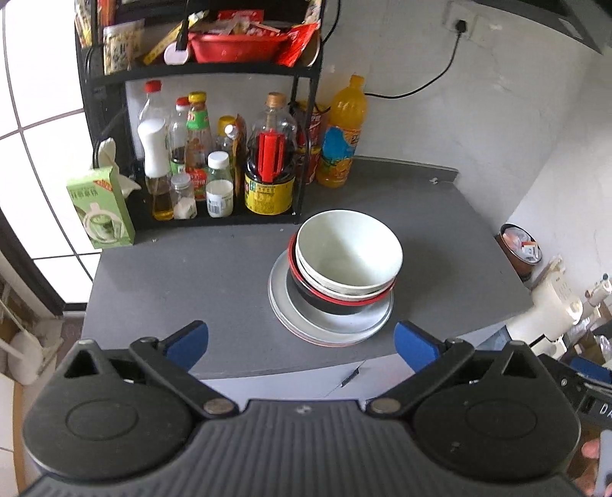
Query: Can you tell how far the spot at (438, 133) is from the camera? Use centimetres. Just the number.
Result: 72.4
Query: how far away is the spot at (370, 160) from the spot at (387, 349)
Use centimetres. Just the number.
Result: 52.3
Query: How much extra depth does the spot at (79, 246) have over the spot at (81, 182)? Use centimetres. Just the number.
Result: 42.3
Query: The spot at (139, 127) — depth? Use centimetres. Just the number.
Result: 39.2
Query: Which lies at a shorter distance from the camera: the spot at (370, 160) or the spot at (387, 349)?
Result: spot at (387, 349)
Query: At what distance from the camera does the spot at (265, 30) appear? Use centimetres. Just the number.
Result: 34.4
